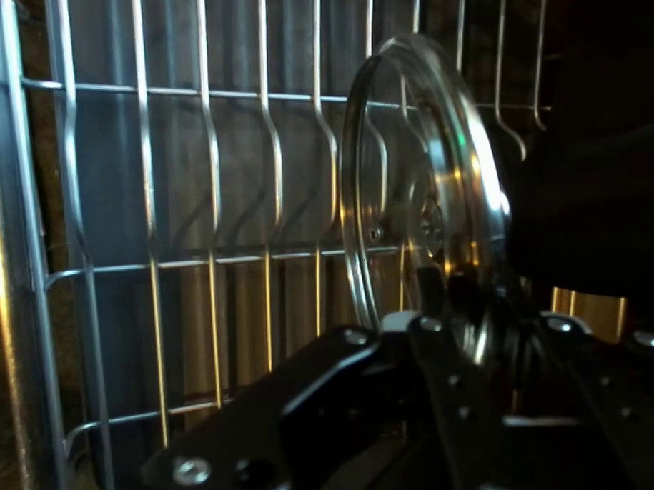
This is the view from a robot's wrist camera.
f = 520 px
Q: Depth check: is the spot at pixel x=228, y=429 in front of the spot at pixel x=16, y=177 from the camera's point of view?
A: Yes
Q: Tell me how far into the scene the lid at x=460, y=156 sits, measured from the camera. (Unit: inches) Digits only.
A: 6.3
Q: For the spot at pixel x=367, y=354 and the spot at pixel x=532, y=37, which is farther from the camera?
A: spot at pixel x=532, y=37
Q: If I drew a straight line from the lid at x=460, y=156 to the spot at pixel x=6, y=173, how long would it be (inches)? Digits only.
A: 6.6
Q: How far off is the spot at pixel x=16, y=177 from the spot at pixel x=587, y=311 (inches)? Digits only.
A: 12.9
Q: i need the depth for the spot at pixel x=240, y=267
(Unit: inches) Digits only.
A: 12.3
